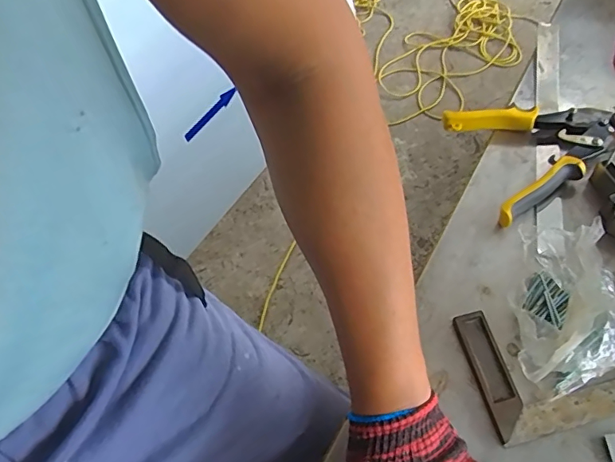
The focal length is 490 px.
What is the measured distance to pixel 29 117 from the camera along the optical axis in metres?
0.229

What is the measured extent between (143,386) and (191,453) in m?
0.068

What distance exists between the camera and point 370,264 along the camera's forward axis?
12.08 inches

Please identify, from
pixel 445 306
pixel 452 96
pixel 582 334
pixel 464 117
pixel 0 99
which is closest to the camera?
pixel 0 99

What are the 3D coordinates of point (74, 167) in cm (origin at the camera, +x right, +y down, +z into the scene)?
(-11.3, -3.0, 26.0)

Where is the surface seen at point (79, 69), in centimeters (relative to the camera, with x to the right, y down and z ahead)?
(-10.0, -7.1, 23.9)

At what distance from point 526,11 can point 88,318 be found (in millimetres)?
2041

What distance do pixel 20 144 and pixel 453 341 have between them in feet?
1.141

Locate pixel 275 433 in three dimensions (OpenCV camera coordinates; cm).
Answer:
(-2.5, 17.4, 41.6)

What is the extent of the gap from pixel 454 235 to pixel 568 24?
0.383 m

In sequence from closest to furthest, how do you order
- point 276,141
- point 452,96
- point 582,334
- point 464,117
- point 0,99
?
point 0,99 < point 276,141 < point 582,334 < point 464,117 < point 452,96

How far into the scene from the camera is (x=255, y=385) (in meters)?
0.428

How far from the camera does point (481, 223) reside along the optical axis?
0.496 m

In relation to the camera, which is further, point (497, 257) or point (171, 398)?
point (497, 257)

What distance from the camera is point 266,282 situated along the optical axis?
135.2 centimetres

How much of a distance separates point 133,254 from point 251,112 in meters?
0.116

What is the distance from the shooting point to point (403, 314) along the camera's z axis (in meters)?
0.328

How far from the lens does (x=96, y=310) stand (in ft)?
1.069

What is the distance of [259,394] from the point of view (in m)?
0.425

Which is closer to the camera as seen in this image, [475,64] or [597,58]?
[597,58]

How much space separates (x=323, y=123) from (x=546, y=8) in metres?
1.971

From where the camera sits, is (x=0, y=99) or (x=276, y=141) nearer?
(x=0, y=99)

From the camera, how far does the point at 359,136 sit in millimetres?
283
